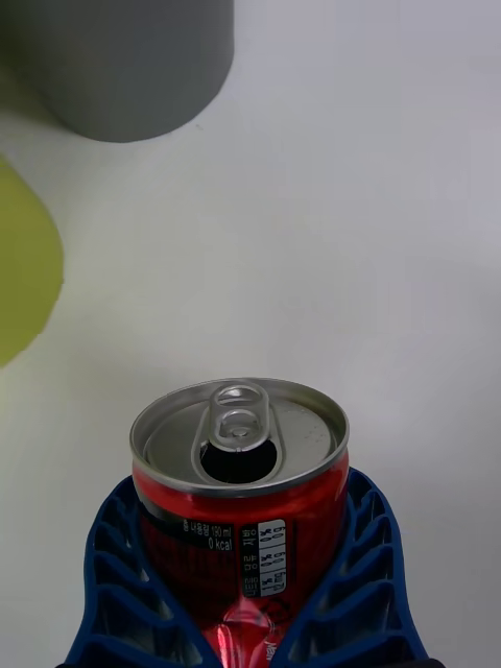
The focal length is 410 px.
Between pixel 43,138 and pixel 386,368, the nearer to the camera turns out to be pixel 386,368.
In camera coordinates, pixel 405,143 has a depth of 29.8 cm.
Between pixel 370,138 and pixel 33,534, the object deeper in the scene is pixel 370,138.
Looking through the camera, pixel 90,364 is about 27.7 cm away.
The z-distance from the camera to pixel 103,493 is 26.2 cm.
